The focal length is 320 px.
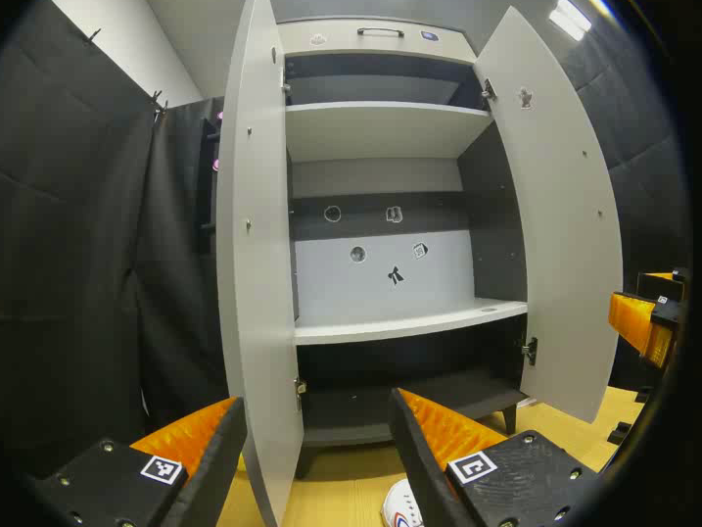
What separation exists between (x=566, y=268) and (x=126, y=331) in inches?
45.46

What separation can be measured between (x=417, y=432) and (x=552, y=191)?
0.500m

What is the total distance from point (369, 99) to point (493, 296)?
0.618 meters

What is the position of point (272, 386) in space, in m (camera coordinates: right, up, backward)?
(-0.076, -0.142, -0.287)

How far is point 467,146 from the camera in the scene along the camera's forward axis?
700 mm

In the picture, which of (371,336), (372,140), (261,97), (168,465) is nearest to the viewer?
(168,465)

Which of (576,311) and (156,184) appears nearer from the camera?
(576,311)

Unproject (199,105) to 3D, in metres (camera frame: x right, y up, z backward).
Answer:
(-0.554, 0.676, -0.929)

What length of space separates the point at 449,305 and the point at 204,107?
3.656ft

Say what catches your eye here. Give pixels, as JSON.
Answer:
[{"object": "open shoe cabinet", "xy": [410, 322]}]

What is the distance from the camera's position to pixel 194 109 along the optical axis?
925mm

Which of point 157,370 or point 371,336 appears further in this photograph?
point 157,370

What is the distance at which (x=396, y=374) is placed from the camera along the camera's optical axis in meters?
0.706

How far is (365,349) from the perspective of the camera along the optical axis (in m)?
0.703

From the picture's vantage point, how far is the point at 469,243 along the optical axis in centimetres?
76.9

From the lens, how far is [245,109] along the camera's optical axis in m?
0.245

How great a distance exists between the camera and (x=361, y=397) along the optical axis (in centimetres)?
59.5

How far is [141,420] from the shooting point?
2.472 ft
